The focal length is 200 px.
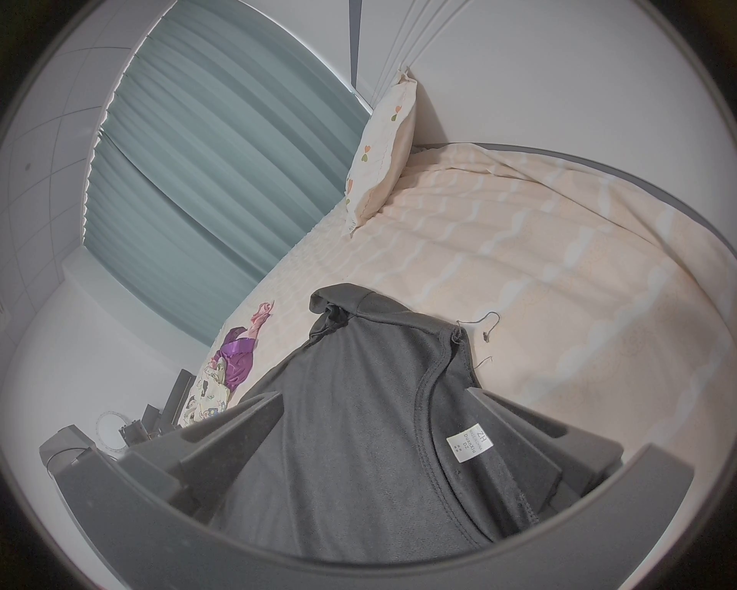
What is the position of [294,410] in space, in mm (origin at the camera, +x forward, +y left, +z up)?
(244, 101, -159)

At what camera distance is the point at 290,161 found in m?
1.185

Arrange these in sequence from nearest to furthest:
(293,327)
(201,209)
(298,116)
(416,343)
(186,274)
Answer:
(416,343) < (293,327) < (298,116) < (201,209) < (186,274)

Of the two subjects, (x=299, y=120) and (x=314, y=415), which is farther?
(x=299, y=120)

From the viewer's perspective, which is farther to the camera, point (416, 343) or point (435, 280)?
point (435, 280)

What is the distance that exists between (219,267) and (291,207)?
0.945 m

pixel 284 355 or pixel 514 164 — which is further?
pixel 284 355

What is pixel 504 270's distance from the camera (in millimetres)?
171

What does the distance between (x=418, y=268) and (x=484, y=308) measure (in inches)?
4.57

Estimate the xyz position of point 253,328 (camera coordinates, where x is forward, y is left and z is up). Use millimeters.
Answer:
(620, 390, -114)

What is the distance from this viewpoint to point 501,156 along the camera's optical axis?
25.6 cm

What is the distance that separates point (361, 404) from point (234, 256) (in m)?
1.894

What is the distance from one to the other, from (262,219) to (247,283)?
2.216ft

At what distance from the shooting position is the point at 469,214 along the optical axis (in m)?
0.260

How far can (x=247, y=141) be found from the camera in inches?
40.87

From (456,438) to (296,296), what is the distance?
0.517m

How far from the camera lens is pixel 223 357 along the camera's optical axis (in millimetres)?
539

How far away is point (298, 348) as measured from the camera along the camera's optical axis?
334mm

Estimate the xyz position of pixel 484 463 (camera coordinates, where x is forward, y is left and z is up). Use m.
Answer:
(0.094, -0.076, -0.109)

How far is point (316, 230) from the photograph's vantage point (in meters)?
0.986

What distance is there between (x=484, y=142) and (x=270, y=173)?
143.2 cm

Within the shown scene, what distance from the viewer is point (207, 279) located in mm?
1682

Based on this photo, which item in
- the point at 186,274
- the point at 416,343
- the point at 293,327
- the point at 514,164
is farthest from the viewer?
the point at 186,274
